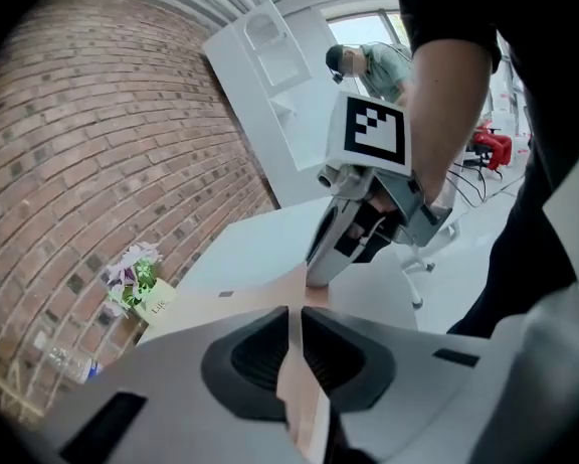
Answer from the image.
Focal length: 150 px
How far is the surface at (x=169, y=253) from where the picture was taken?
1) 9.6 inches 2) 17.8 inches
2
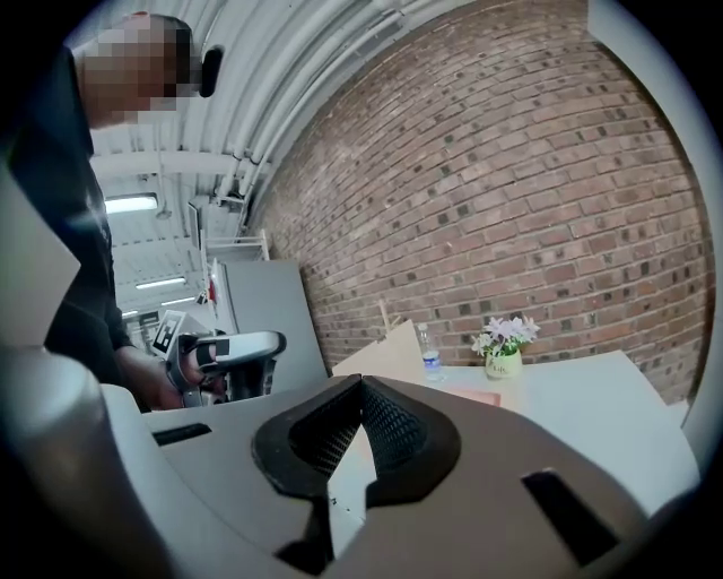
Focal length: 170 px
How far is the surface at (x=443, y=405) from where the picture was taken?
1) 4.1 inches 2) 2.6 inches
2
